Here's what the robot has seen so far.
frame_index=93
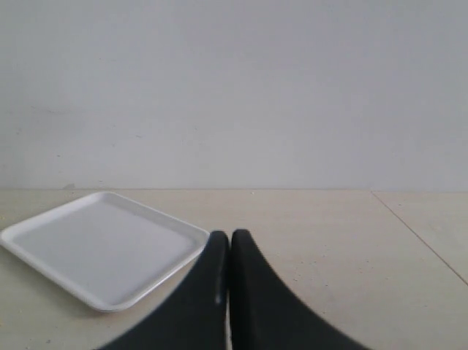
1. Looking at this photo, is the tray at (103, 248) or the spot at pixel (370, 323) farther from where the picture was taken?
the tray at (103, 248)
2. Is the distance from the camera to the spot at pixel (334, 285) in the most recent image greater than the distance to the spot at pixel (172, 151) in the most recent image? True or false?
false
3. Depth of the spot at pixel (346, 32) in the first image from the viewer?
62 cm
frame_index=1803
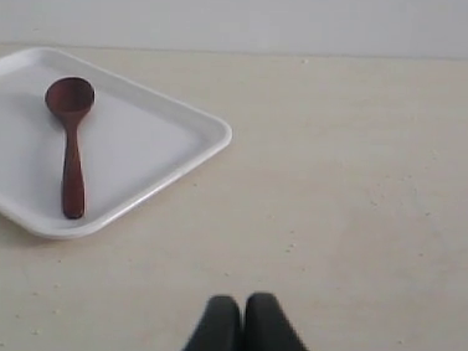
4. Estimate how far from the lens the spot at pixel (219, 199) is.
45 cm
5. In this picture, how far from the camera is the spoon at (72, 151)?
48 cm
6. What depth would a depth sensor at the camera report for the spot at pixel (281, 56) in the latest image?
68 cm
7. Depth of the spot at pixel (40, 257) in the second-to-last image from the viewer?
48 cm
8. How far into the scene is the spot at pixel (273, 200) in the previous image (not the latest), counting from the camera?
68 cm
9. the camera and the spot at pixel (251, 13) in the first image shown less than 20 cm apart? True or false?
false
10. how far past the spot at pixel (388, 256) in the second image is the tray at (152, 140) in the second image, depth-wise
10 cm
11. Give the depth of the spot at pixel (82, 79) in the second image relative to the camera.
54 cm
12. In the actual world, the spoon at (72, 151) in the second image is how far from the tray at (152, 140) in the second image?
7 cm
